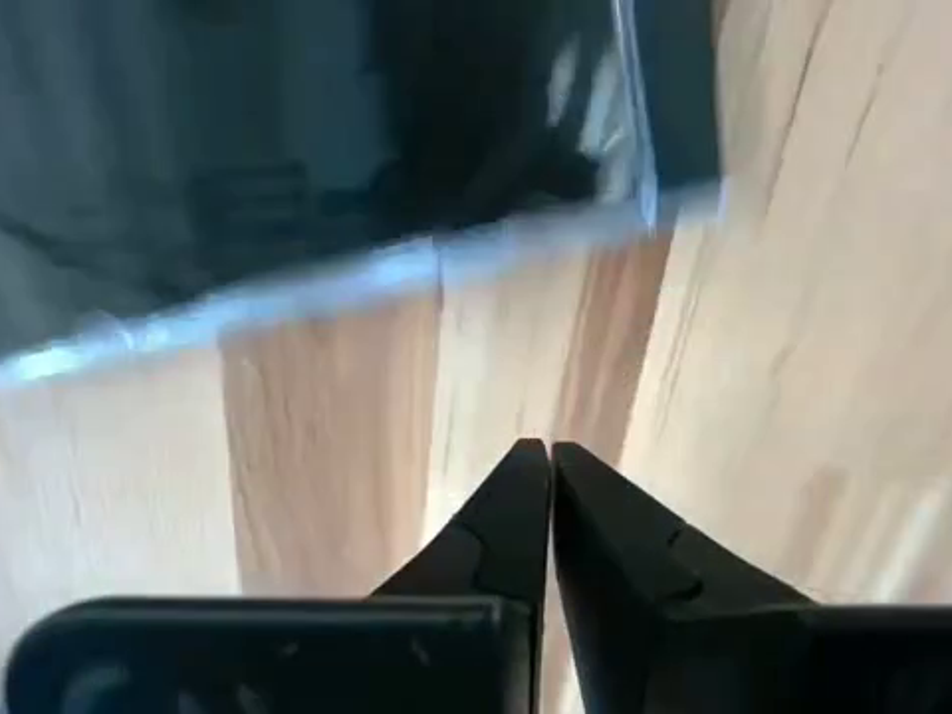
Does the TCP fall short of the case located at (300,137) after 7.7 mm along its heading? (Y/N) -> Y.
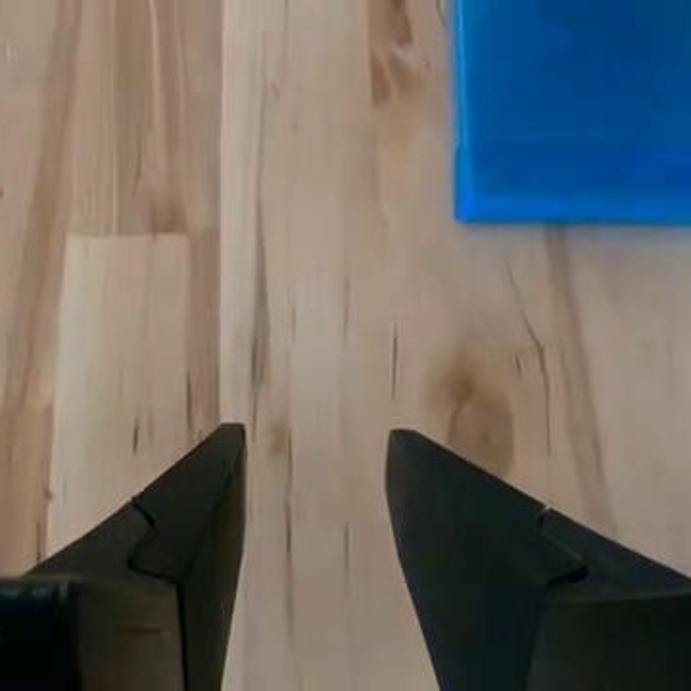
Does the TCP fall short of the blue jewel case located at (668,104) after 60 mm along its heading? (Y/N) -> Y.
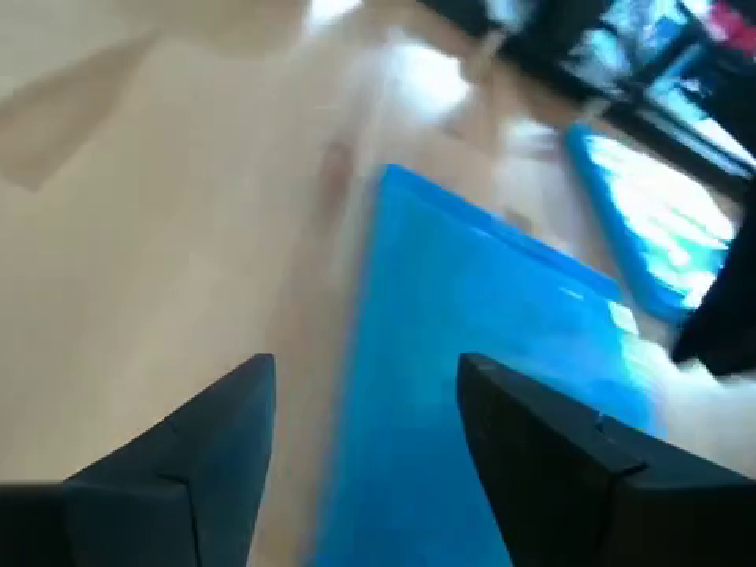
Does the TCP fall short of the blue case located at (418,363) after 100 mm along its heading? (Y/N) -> N.
